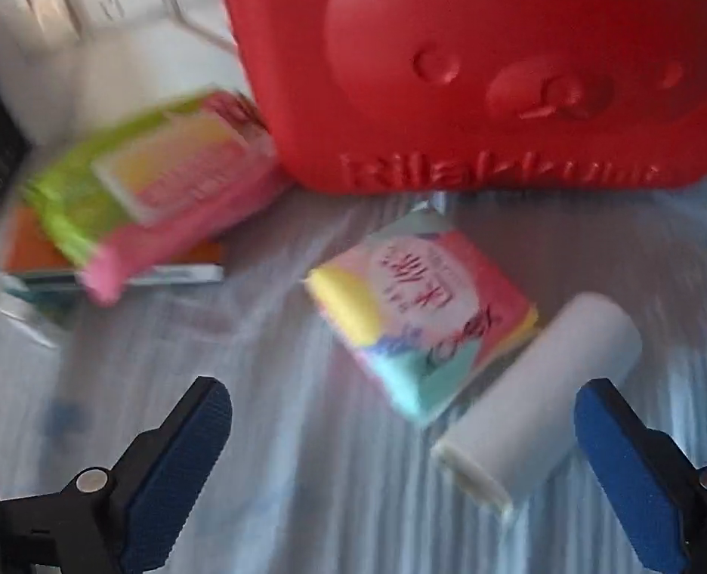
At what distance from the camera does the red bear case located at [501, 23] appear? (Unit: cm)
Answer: 16 centimeters from the camera.
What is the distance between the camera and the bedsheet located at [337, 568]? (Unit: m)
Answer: Estimated at 0.18 meters.
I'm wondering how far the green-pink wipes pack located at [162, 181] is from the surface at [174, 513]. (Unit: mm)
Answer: Estimated: 196 millimeters.
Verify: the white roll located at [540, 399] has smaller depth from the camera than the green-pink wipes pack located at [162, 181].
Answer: Yep.
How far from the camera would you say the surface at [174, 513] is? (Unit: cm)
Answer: Roughly 8 centimeters from the viewpoint.
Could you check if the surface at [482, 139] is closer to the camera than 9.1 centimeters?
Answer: Nope.
